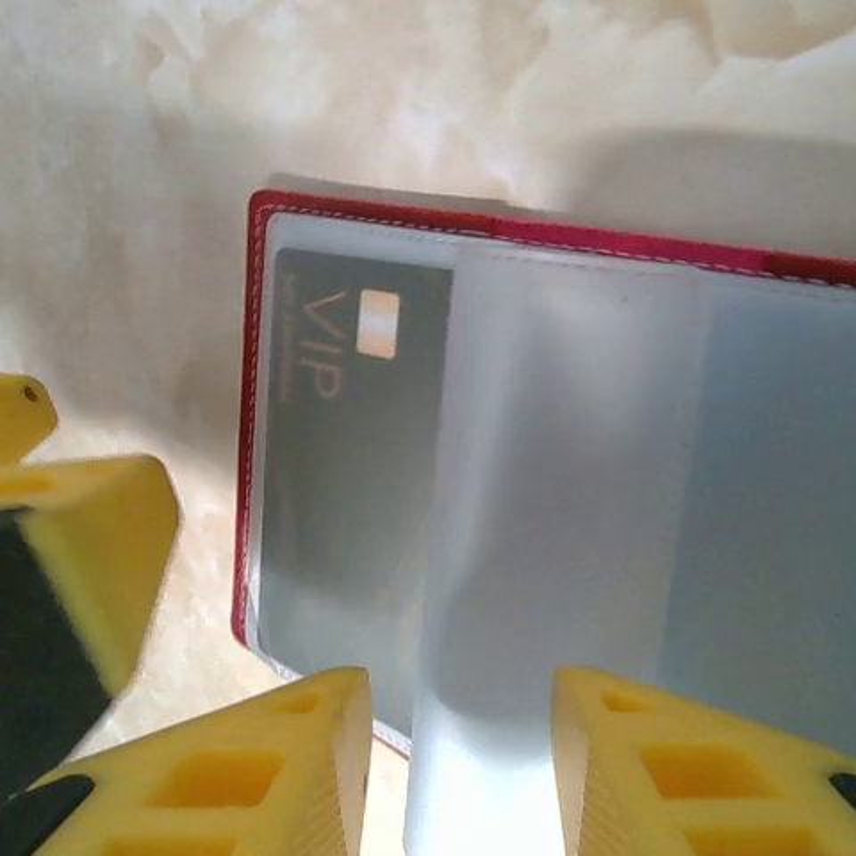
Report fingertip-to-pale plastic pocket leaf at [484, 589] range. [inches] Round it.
1 in
